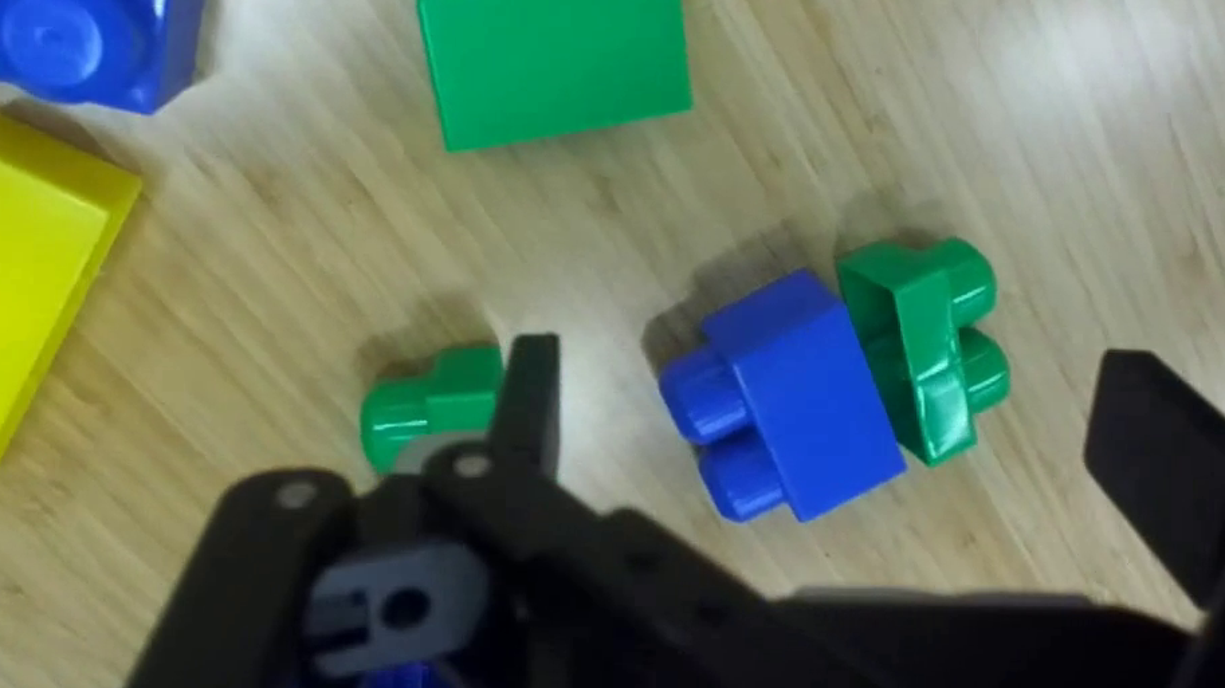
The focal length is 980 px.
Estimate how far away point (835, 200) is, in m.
0.30
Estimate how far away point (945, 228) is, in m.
0.31
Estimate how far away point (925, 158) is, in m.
0.30
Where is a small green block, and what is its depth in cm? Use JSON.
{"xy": [425, 404], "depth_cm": 25.8}
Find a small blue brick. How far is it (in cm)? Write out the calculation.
Pixel: (772, 397)
Opposite edges: (731, 305), (828, 508)
Size in the image = √((828 - 731)² + (508 - 305)²) = 225 px
Physical size ≈ 6.5 cm
Distance from the camera = focal length · physical size / size in the image = 980 · 6.5 / 225 = 28.3 cm
